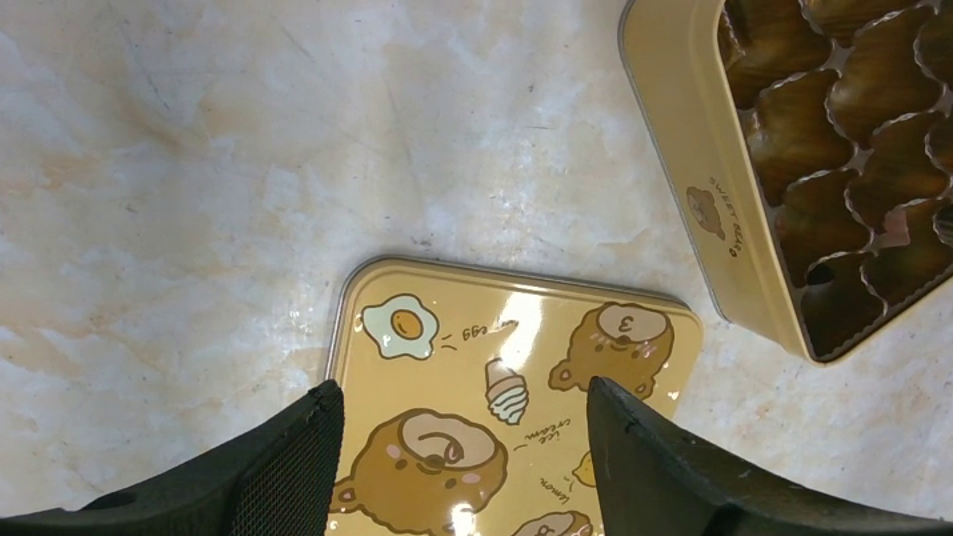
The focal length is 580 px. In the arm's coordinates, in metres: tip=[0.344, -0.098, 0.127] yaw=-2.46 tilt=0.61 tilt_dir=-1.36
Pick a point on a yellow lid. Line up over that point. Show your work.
Yellow lid: pixel (516, 426)
Spot straight below the gripper: (392, 290)
Gap right in the picture ≈ 0.059 m
Gap up in the picture ≈ -0.075 m
Picture right, in the arm's axes = (cos(yaw), sin(yaw)) = (cos(-2.46), sin(-2.46)) = (-0.777, -0.630)
Picture up, in the arm's axes = (-sin(yaw), cos(yaw)) = (0.630, -0.777)
Move = gap right × picture right + gap up × picture up = 0.059 × (-0.777, -0.630) + (-0.075) × (0.630, -0.777) = (-0.093, 0.021) m
New position = tip + move = (0.344, -0.098) + (-0.093, 0.021) = (0.251, -0.077) m
Length of the move = √((-0.093)² + 0.021²) = 0.095 m
Lined up before the move (within 0.02 m)? 0.095 ≥ 0.02, so no
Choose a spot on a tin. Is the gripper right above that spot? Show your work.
Tin: pixel (691, 172)
Spot straight below the gripper: (392, 290)
Gap right in the picture ≈ 0.129 m
Gap up in the picture ≈ 0.046 m
Picture right, in the arm's axes = (cos(yaw), sin(yaw)) = (cos(-2.46), sin(-2.46)) = (-0.777, -0.630)
Picture up, in the arm's axes = (-sin(yaw), cos(yaw)) = (0.630, -0.777)
Move = gap right × picture right + gap up × picture up = 0.129 × (-0.777, -0.630) + 0.046 × (0.630, -0.777) = (-0.071, -0.117) m
New position = tip + move = (0.344, -0.098) + (-0.071, -0.117) = (0.273, -0.215) m
Length of the move = √((-0.071)² + (-0.117)²) = 0.137 m
Lined up (within 0.02 m)? 0.137 ≥ 0.02, so no
